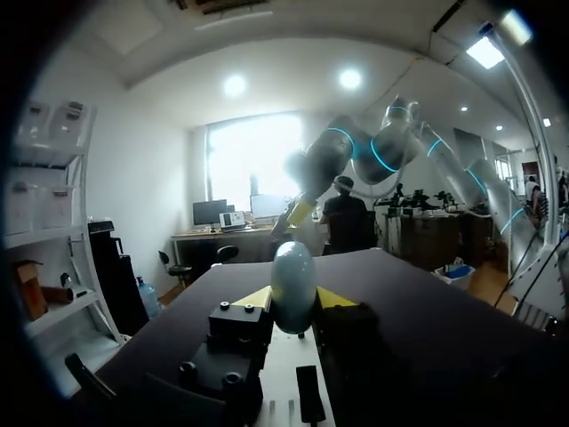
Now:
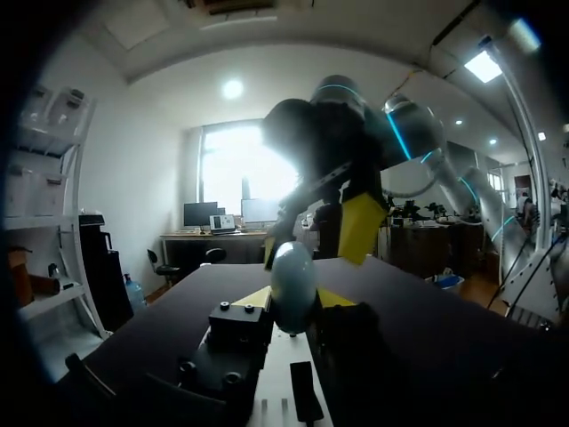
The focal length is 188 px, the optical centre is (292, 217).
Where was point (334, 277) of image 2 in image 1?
[343, 274]
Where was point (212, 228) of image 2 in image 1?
[223, 225]
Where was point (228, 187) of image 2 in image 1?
[236, 183]
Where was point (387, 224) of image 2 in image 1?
[396, 214]
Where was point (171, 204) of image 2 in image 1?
[179, 204]
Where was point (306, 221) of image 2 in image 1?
[316, 214]
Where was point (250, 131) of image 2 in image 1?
[255, 126]
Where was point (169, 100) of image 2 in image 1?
[170, 102]
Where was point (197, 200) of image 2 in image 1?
[206, 199]
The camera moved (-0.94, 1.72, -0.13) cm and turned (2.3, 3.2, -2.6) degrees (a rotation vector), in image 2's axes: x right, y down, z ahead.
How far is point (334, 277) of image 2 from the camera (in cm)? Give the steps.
In image 1: (343, 274)
Lens distortion: small
Without the rotation = (343, 274) rotated by (-2.3, -3.2, 2.6) degrees = (330, 284)
Disparity in y = 284 − 277 = 7 px, too small to triangulate
Estimated depth ≈ 50.6 cm
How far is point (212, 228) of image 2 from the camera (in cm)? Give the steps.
In image 1: (223, 225)
Lens distortion: small
Without the rotation = (223, 225) rotated by (-2.3, -3.2, 2.6) degrees = (210, 229)
Disparity in x = 210 − 212 = -2 px, too small to triangulate
Estimated depth ≈ 211.3 cm
